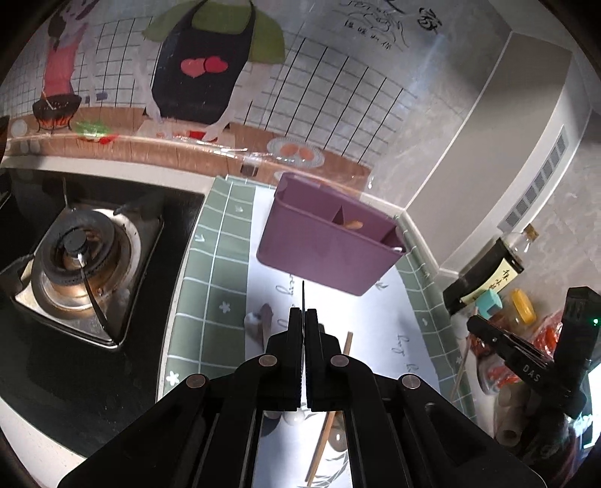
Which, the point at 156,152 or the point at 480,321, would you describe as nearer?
the point at 480,321

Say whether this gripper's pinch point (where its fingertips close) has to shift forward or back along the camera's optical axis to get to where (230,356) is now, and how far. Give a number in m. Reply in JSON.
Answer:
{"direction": "forward", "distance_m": 0.089}

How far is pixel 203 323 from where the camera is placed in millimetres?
229

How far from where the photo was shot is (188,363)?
0.630ft

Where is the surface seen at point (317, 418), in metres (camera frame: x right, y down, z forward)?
(0.017, 0.179, 0.204)

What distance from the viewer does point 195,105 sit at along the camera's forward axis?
12.64 inches

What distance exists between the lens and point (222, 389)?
0.217 ft

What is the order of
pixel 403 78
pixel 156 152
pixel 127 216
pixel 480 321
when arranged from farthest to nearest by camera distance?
1. pixel 156 152
2. pixel 403 78
3. pixel 127 216
4. pixel 480 321

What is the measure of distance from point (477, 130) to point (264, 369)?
1.857 feet

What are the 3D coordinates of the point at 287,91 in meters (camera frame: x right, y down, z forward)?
(-0.025, -0.283, 0.331)

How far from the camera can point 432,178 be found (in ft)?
1.54

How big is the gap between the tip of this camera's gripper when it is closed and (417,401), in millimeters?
85

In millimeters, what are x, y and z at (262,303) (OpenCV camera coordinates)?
(-49, 63, 284)

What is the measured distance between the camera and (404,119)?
37.6cm

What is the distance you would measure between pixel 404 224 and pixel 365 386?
528 mm

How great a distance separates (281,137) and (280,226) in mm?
223

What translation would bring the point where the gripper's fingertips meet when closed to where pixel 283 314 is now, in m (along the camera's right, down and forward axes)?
(-0.023, 0.042, 0.154)

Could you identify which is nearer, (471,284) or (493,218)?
(493,218)

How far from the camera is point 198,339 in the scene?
21.5 centimetres

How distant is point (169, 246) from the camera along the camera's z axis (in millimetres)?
274

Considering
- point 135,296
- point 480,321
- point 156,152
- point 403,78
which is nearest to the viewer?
point 480,321

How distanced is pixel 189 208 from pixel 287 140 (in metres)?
0.22

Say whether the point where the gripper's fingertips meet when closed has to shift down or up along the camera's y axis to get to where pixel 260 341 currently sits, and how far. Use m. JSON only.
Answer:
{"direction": "down", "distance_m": 0.065}

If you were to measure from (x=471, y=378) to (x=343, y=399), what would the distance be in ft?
1.51

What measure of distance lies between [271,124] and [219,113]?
9.9cm

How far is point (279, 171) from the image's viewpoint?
0.44 meters

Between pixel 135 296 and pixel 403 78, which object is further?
pixel 403 78
